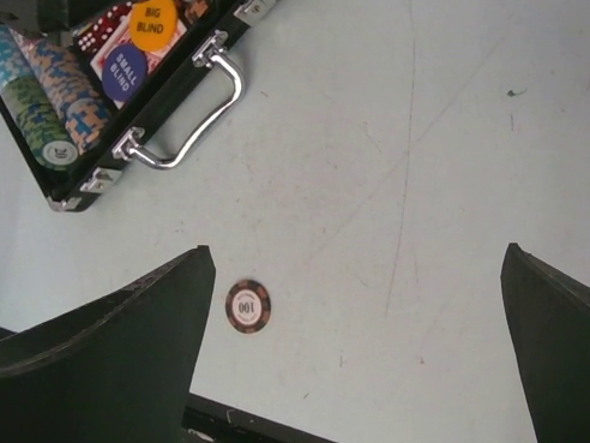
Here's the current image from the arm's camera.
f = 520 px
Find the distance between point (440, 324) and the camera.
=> About 331 millimetres.
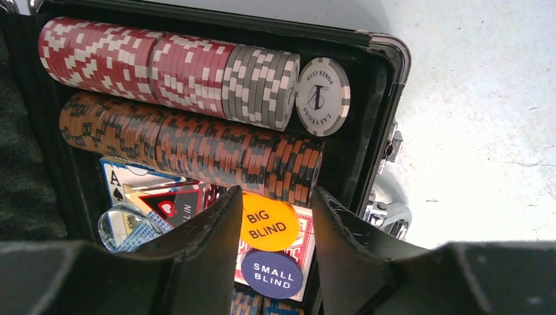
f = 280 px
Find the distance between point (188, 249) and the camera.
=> About 69 millimetres.
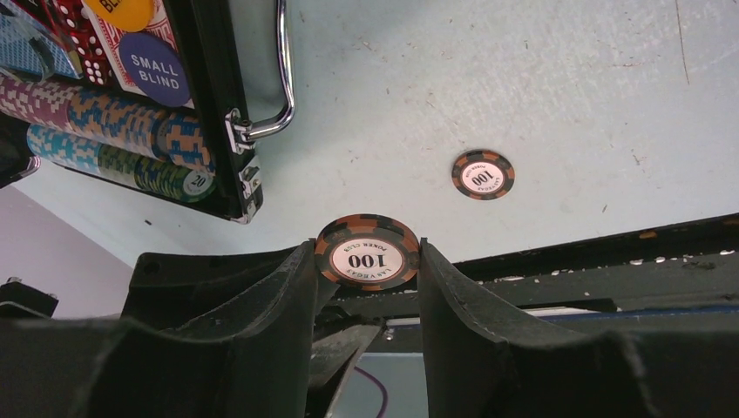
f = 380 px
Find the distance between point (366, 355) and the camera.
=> About 526 millimetres.
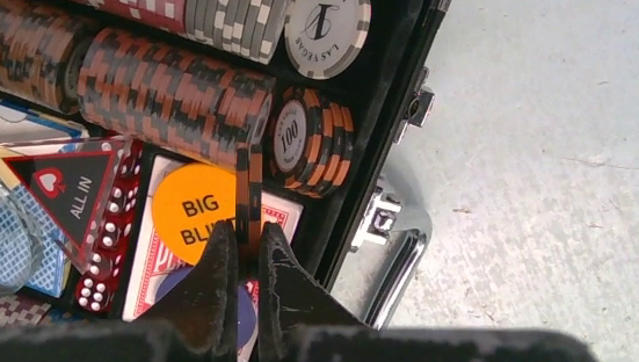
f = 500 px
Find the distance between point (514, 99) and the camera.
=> About 209 millimetres.
